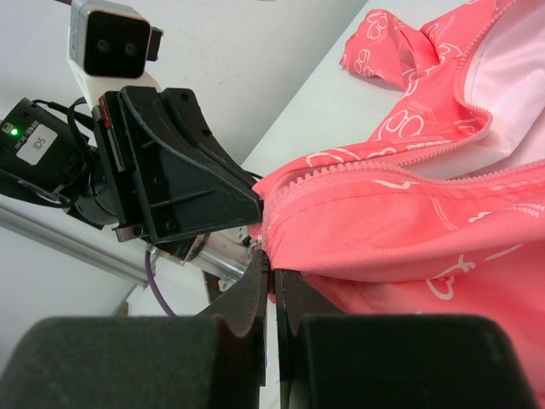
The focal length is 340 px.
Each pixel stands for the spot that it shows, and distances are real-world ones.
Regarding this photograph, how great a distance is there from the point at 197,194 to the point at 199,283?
394 millimetres

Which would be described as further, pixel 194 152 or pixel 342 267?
pixel 194 152

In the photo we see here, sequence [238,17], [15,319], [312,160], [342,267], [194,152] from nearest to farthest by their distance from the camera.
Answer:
[342,267]
[312,160]
[194,152]
[238,17]
[15,319]

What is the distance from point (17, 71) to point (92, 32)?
1.853ft

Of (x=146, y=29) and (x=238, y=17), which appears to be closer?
(x=146, y=29)

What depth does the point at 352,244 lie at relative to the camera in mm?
132

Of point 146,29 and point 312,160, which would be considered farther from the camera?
point 146,29

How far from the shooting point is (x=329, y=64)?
0.67 meters

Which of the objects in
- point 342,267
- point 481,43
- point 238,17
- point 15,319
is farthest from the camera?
point 15,319

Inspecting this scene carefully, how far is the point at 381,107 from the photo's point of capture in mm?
456

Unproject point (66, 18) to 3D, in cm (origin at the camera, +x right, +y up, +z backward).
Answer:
(-37.8, 35.1, -62.1)

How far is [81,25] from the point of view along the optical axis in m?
0.22

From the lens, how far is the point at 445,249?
0.13 m

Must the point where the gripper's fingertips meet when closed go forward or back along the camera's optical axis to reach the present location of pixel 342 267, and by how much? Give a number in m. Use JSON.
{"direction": "back", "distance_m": 0.021}

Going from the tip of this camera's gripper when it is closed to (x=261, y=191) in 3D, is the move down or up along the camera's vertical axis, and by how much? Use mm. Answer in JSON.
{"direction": "up", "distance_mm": 33}

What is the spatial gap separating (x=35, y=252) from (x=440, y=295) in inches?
35.31

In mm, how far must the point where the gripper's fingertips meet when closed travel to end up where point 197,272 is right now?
484

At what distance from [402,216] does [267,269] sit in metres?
0.06

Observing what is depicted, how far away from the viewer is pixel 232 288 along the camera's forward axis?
0.10 meters

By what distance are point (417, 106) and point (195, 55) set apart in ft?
1.83

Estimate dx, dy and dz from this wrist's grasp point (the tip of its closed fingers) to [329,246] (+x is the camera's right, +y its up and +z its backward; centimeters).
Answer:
(2.4, 0.8, 1.8)

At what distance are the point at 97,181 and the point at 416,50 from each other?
38.8cm

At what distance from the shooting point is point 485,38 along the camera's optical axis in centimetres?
26.2

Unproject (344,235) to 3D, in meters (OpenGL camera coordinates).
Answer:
(0.029, -0.011, -0.134)

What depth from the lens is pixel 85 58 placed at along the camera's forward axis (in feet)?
0.75

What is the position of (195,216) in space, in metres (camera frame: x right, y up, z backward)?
(-0.049, -0.006, -0.217)

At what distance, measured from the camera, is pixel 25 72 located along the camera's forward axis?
63.8 cm
